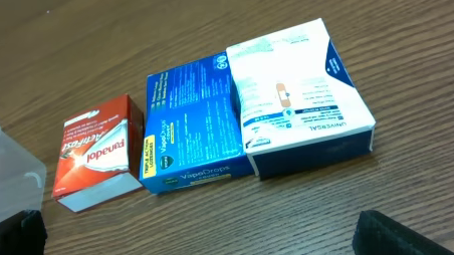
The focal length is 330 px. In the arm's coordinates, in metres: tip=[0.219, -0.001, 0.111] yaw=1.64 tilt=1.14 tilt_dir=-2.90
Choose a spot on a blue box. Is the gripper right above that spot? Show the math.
Blue box: at (194, 156)
Where the gripper would land: below the picture
Error right in the picture: about -0.036 m
Error up in the picture: about 0.084 m
Picture right, in the arm's axes = (cos(yaw), sin(yaw)) = (cos(1.64), sin(1.64)) = (-0.069, 0.998)
Picture up, in the arm's axes = (-sin(yaw), cos(yaw)) = (-0.998, -0.069)
Move = error right * picture right + error up * picture up = -0.036 * (-0.069, 0.998) + 0.084 * (-0.998, -0.069) = (-0.081, -0.042) m
Goal = tip + move = (0.219, -0.001) + (-0.081, -0.042) = (0.138, -0.043) m
Length of the move = sqrt((-0.081)^2 + (-0.042)^2) = 0.091 m
Lined up (within 0.02 m)? 0.091 >= 0.02, so no
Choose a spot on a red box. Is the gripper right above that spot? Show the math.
Red box: at (100, 152)
Where the gripper would land: below the picture
Error right in the picture: about -0.116 m
Error up in the picture: about 0.103 m
Picture right, in the arm's axes = (cos(yaw), sin(yaw)) = (cos(1.64), sin(1.64)) = (-0.069, 0.998)
Picture up, in the arm's axes = (-sin(yaw), cos(yaw)) = (-0.998, -0.069)
Move = error right * picture right + error up * picture up = -0.116 * (-0.069, 0.998) + 0.103 * (-0.998, -0.069) = (-0.095, -0.123) m
Goal = tip + move = (0.219, -0.001) + (-0.095, -0.123) = (0.124, -0.124) m
Length of the move = sqrt((-0.095)^2 + (-0.123)^2) = 0.155 m
Lined up (within 0.02 m)? 0.155 >= 0.02, so no
